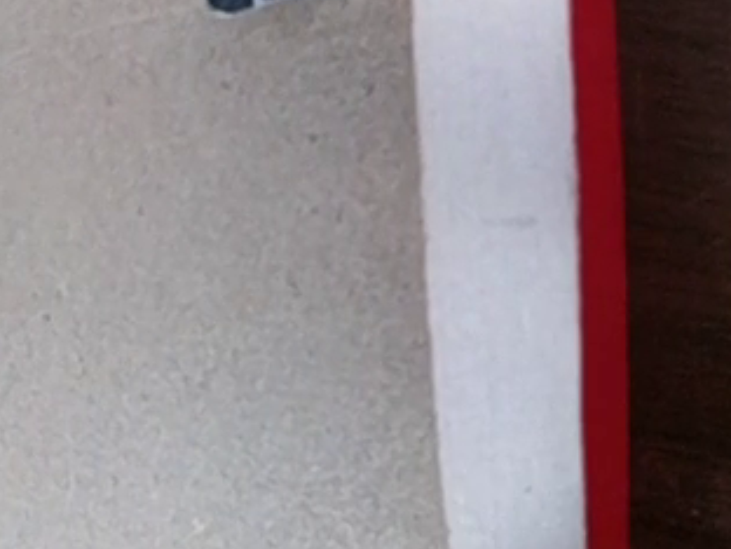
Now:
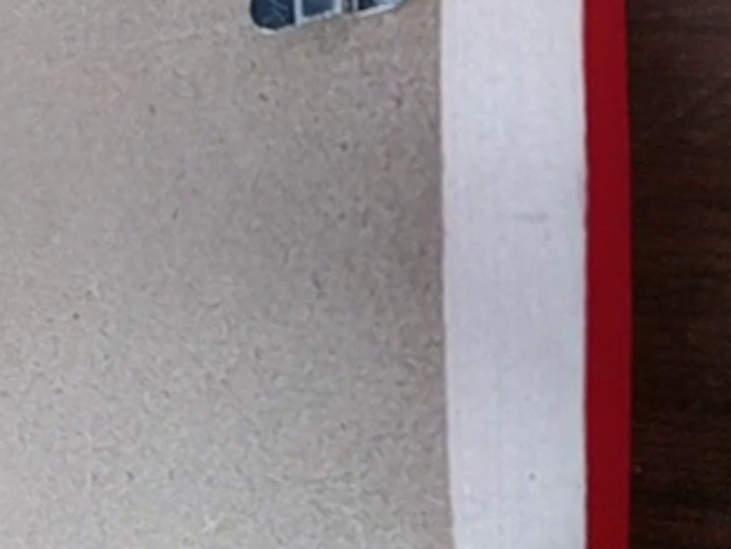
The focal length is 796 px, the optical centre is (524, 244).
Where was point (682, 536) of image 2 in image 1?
out of view
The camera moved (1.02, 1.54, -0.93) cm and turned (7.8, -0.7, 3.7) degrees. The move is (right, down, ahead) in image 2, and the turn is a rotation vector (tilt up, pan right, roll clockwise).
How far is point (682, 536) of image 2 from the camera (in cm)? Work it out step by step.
Match in image 1: out of view, so can't triangulate
Depth: about 9.3 cm
